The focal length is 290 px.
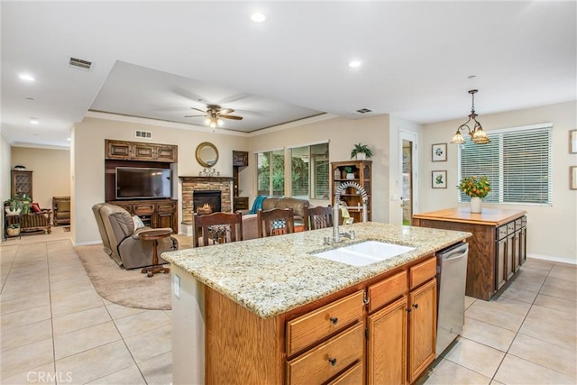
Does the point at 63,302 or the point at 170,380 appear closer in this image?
the point at 170,380

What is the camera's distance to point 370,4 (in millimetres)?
2135

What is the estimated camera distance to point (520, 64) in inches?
126

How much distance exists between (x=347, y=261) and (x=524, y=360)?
1597 mm

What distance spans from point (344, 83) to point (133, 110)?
4681mm

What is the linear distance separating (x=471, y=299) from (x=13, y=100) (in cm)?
692

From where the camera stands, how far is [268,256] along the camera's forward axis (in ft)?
5.69

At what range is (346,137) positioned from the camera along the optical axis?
6.22m

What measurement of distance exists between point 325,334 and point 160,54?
2975 millimetres

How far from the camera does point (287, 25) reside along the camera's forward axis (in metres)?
2.41

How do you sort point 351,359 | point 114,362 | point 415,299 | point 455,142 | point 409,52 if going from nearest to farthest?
point 351,359, point 415,299, point 114,362, point 409,52, point 455,142

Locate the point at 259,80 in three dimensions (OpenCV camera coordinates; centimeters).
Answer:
(-37, -141, 367)

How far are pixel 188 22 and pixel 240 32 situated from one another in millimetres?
417

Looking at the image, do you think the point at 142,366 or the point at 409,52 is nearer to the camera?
the point at 142,366

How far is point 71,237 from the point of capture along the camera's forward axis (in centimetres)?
694

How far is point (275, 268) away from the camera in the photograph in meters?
1.50

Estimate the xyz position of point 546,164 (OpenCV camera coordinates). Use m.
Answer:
(4.34, -0.47, 4.91)

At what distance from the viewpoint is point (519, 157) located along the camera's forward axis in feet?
17.1

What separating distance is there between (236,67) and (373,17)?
1571mm

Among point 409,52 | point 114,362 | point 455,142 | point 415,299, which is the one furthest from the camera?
point 455,142

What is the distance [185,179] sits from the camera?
745 centimetres

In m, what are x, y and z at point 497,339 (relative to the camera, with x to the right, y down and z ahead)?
(1.79, 1.26, 2.51)
